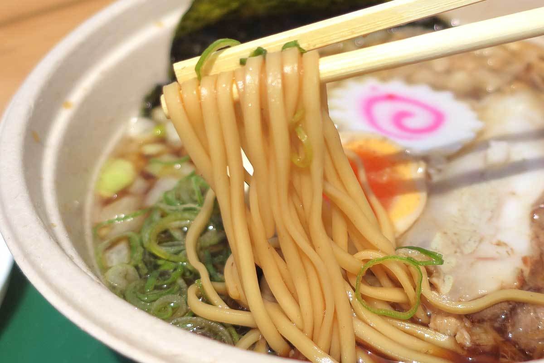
Prompt: Measure how far the pink swirl on fish cake at (400, 116) and pixel (410, 123) are from each other.
Response: 0.005 meters

Prompt: Find which of the pink swirl on fish cake and the sliced green onion at (387, 311) lies farther from the camera.
Response: the pink swirl on fish cake

Prompt: Give me the depth of the soft boiled egg half.
Response: 0.188 meters

Prompt: Find the distance between pixel (173, 97) and the camera.
Response: 0.135 meters

Prompt: How far are the soft boiled egg half at (389, 176) and the sliced green onion at (387, 311) from each other?
Response: 0.052 meters

Prompt: Which is farther away in this picture, pixel (305, 129) or pixel (410, 123)?
Response: pixel (410, 123)

Prompt: Can you estimate how far pixel (513, 35) is from pixel (305, 129)?
Response: 0.049 meters

